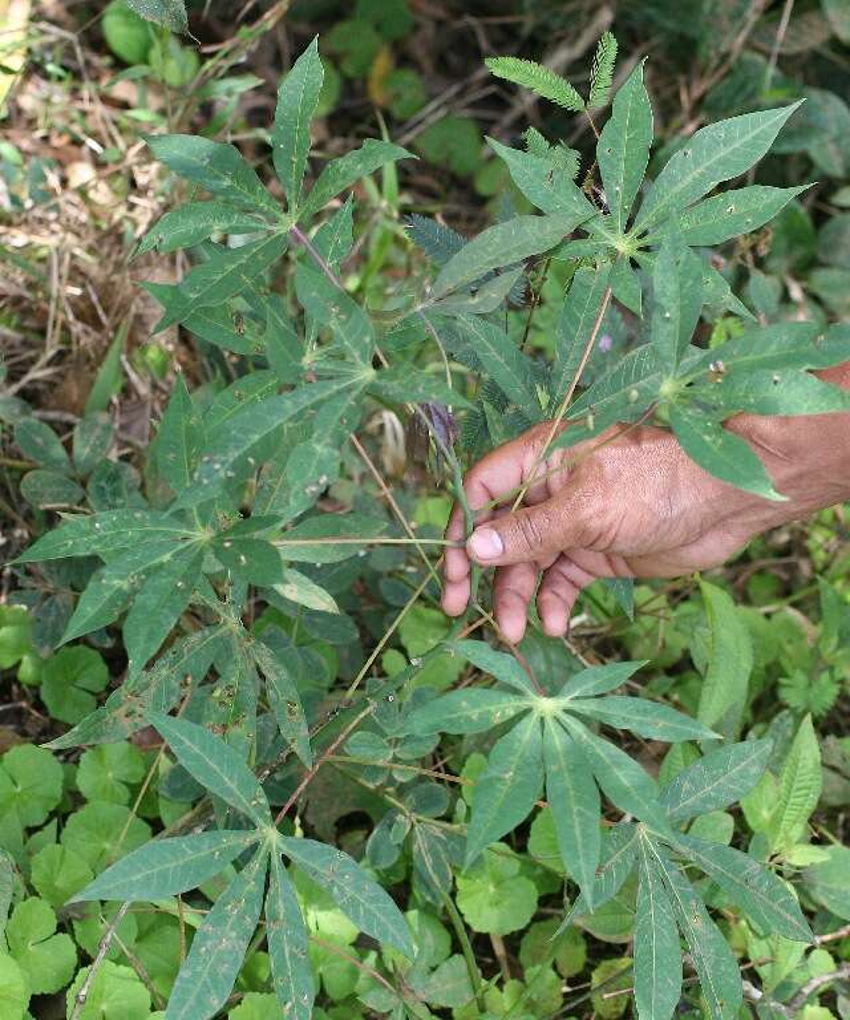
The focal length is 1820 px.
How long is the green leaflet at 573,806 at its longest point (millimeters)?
100
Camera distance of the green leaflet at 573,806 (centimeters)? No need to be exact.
94
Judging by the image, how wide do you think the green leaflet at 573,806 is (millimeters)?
24
